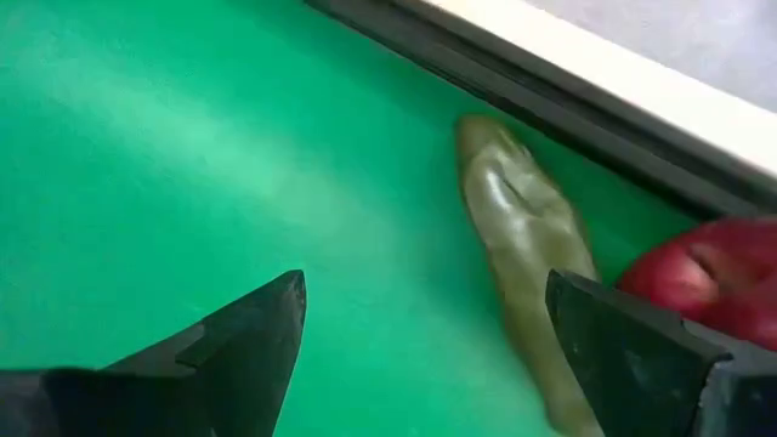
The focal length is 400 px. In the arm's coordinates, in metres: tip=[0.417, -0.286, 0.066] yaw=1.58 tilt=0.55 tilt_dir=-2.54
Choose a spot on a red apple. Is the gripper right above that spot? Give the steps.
Red apple: pixel (710, 282)
Where the gripper would land: (468, 275)
Gap right in the image ≈ 0.070 m
Gap up in the image ≈ 0.001 m
Image right, in the arm's axes = (cos(yaw), sin(yaw)) = (cos(1.58), sin(1.58)) = (-0.009, 1.000)
Image up, in the arm's axes = (-sin(yaw), cos(yaw)) = (-1.000, -0.009)
Move = gap right × image right + gap up × image up = 0.070 × (-0.009, 1.000) + 0.001 × (-1.000, -0.009) = (-0.002, 0.070) m
New position = tip + move = (0.417, -0.286) + (-0.002, 0.070) = (0.415, -0.216) m
Distance to move = √((-0.002)² + 0.070²) = 0.070 m
Lined up (within 0.02 m)? 0.070 ≥ 0.02, so no
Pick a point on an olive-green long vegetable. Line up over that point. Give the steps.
Olive-green long vegetable: pixel (520, 238)
Where the gripper would land: (468, 275)
Gap right in the image ≈ 0.022 m
Gap up in the image ≈ 0.015 m
Image right, in the arm's axes = (cos(yaw), sin(yaw)) = (cos(1.58), sin(1.58)) = (-0.009, 1.000)
Image up, in the arm's axes = (-sin(yaw), cos(yaw)) = (-1.000, -0.009)
Move = gap right × image right + gap up × image up = 0.022 × (-0.009, 1.000) + 0.015 × (-1.000, -0.009) = (-0.015, 0.022) m
New position = tip + move = (0.417, -0.286) + (-0.015, 0.022) = (0.402, -0.264) m
Distance to move = √((-0.015)² + 0.022²) = 0.027 m
Lined up before moving (within 0.02 m)? 0.027 ≥ 0.02, so no
